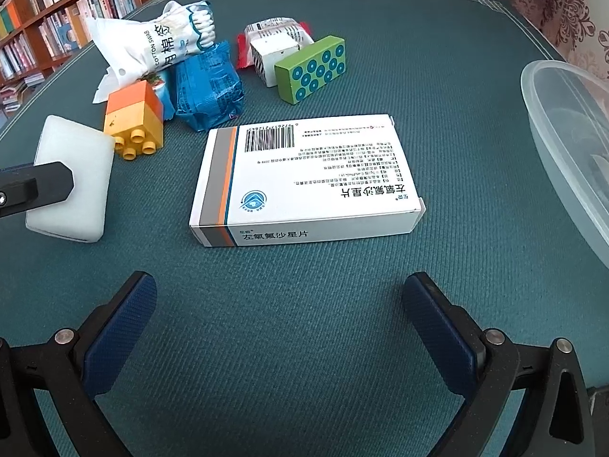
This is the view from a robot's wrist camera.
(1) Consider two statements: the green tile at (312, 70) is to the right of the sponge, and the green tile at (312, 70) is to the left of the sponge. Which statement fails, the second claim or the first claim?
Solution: The second claim.
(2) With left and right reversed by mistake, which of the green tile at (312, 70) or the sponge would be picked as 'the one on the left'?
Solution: The green tile.
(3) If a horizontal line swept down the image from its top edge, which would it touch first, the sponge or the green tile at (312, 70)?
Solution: The green tile.
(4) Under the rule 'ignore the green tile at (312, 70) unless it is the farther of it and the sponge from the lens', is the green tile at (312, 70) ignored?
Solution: No.
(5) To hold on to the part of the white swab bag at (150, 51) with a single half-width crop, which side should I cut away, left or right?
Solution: Right.
